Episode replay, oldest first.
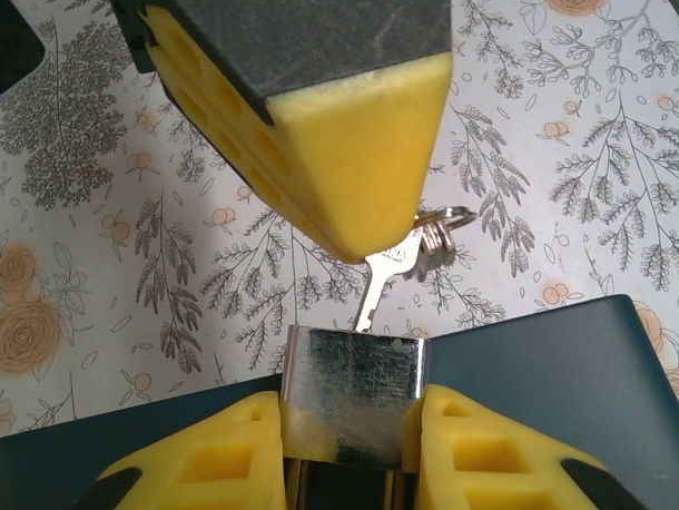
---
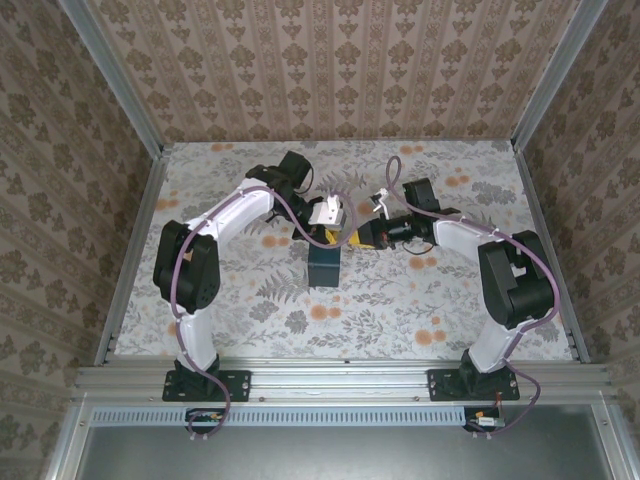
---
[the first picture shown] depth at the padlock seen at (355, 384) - 8.5 cm
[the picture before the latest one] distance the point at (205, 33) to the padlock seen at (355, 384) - 6.7 cm
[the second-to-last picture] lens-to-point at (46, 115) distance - 28.8 cm
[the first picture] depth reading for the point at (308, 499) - 8.3 cm
